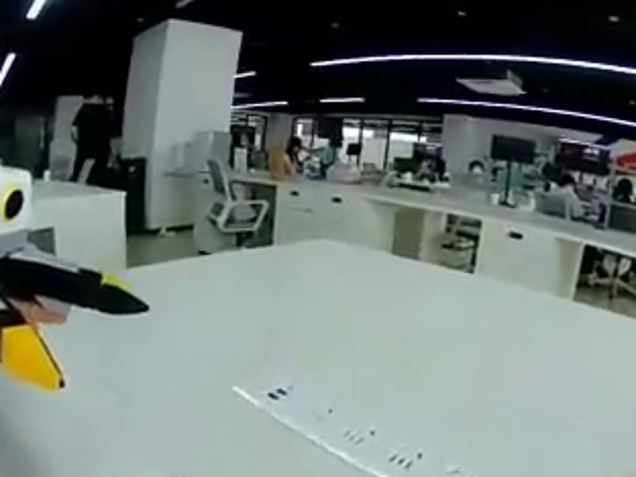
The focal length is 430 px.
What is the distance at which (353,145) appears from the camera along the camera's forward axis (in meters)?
4.88

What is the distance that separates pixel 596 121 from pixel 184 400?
5.46 meters

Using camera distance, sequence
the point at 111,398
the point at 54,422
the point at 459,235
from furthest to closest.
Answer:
the point at 459,235, the point at 111,398, the point at 54,422

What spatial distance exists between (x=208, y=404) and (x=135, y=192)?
4.63m

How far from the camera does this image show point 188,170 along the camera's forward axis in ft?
13.58

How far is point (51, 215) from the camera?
174.6cm

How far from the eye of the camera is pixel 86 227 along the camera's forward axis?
1.88m

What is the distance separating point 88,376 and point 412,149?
480.7 centimetres

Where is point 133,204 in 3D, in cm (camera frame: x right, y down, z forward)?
(-204.8, -42.2, 447.0)

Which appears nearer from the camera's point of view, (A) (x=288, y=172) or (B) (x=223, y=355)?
(B) (x=223, y=355)

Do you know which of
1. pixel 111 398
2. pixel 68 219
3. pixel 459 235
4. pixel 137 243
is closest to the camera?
pixel 111 398

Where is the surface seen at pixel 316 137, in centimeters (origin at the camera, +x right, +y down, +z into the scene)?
(-3.6, -121.9, 512.0)

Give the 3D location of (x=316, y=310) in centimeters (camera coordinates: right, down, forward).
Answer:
(-0.2, 9.4, 55.6)

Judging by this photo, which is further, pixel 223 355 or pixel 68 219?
pixel 68 219

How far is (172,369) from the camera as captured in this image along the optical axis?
377mm

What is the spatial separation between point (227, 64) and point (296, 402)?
200.14 inches

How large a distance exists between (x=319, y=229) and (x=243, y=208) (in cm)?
74.2

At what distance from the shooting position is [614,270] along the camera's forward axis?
3.31 m

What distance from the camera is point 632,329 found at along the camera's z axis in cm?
54.0

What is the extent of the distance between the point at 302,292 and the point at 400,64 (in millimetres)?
4772

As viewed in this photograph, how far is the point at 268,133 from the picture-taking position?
5.45 metres

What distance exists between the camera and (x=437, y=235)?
3.22 meters

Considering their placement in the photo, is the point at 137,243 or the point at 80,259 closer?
the point at 80,259
